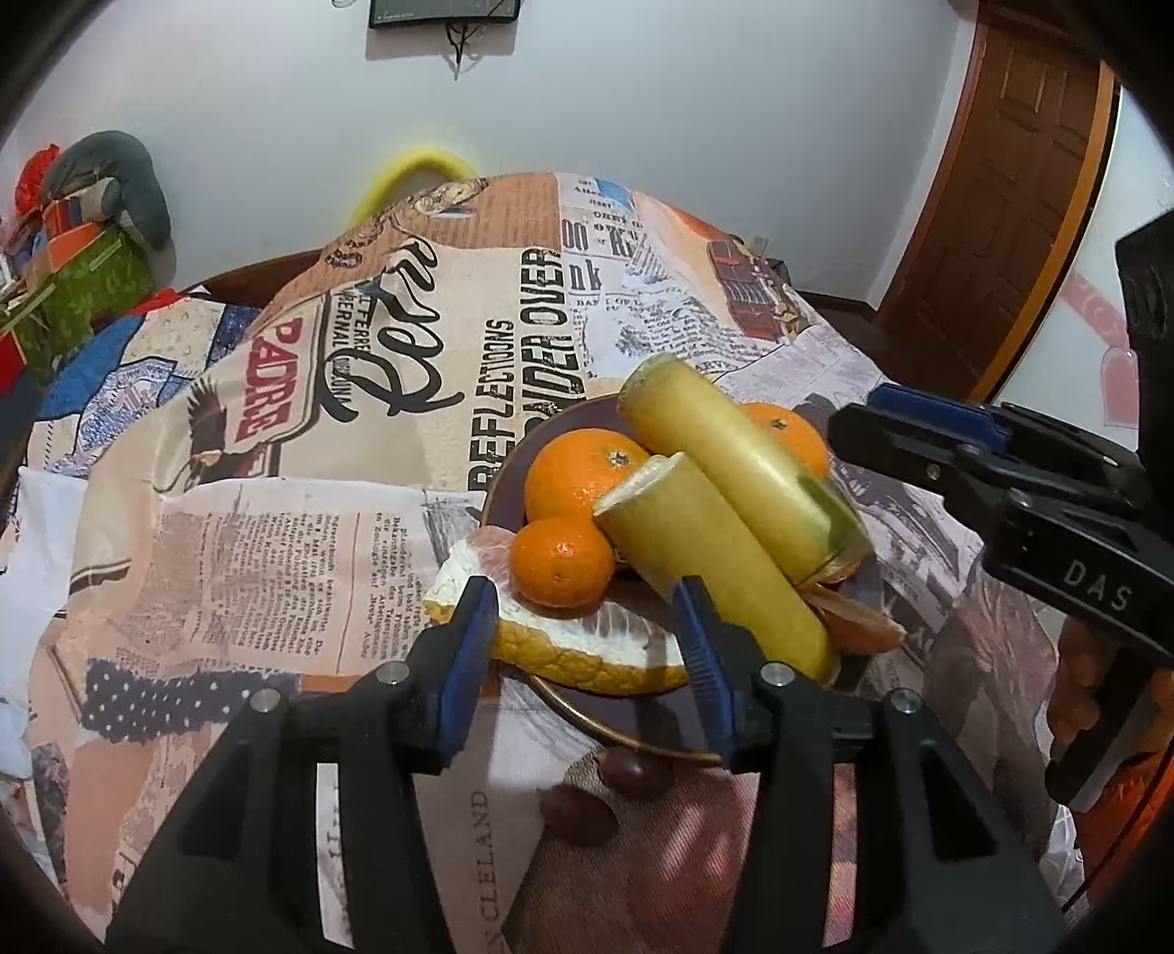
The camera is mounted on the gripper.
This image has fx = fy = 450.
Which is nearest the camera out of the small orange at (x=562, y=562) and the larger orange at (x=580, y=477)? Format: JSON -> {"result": "small orange"}
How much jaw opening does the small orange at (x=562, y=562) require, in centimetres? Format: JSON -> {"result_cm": 3.2}
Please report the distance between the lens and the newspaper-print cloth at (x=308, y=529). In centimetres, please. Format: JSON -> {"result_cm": 16.9}
